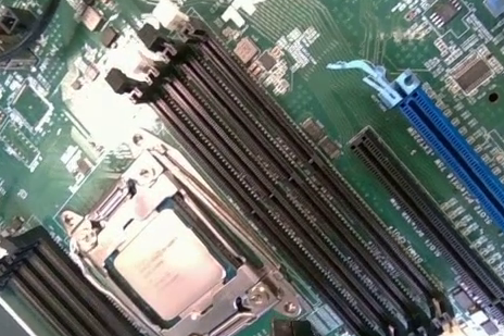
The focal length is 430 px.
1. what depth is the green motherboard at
0.150m
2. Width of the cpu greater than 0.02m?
yes
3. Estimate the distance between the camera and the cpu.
0.185m
